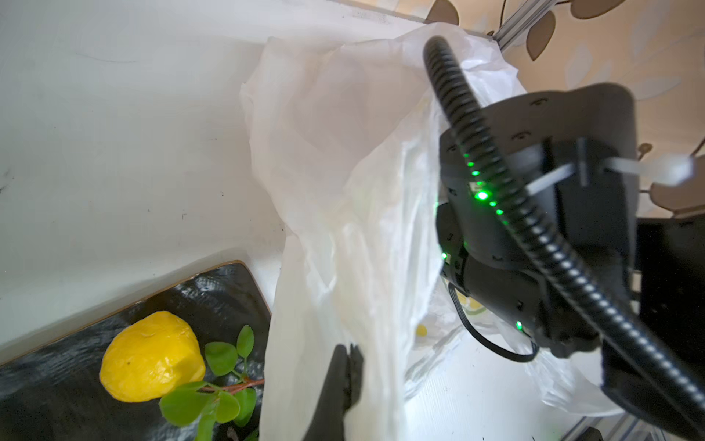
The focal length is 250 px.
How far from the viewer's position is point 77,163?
22.3cm

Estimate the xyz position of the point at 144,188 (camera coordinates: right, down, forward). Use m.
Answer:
(-0.201, -0.029, 0.238)

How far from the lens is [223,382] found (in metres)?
0.21

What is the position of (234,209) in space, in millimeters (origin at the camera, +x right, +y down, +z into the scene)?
(-126, -11, 265)

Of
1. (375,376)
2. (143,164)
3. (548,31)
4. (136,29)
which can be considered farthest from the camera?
(548,31)

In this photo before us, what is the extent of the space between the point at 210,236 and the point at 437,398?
318mm

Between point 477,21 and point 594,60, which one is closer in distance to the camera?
point 594,60

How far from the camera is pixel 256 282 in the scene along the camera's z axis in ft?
0.84

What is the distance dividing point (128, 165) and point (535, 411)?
23.04 inches

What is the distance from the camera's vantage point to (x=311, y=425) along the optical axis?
0.198 feet

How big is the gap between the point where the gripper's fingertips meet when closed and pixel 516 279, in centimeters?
9.8

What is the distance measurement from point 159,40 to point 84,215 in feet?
0.65

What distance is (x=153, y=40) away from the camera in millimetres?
276

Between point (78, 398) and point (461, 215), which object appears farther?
point (78, 398)

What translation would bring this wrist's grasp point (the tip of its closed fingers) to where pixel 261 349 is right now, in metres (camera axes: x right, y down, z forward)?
(-0.084, 0.063, 0.137)

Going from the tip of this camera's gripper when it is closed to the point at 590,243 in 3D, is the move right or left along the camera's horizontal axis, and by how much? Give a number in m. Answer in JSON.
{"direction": "right", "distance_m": 0.096}

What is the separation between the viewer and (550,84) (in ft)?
1.84

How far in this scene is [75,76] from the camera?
23.9cm

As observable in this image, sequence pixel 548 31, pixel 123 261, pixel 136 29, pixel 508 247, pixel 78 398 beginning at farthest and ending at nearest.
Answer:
pixel 548 31 → pixel 136 29 → pixel 123 261 → pixel 78 398 → pixel 508 247

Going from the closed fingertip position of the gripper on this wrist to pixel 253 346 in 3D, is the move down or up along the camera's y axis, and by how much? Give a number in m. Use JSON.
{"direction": "down", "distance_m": 0.058}

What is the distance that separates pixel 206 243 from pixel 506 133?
26.1cm

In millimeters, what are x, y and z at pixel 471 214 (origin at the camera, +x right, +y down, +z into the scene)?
(53, -2, 110)

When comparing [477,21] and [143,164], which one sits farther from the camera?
[477,21]

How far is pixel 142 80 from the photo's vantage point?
0.26 m

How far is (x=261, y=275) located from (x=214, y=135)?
15.6cm

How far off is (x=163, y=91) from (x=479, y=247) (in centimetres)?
33.7

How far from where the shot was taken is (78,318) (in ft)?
0.65
